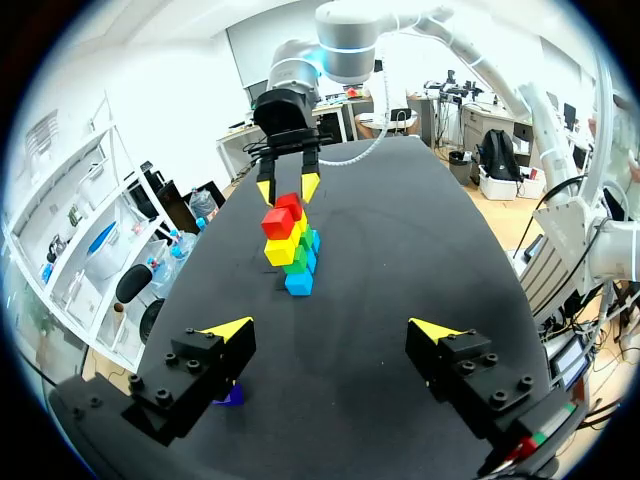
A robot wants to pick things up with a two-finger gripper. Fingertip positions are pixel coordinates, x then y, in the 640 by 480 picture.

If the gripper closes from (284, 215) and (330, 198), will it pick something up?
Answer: No

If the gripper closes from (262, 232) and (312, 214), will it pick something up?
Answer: Yes

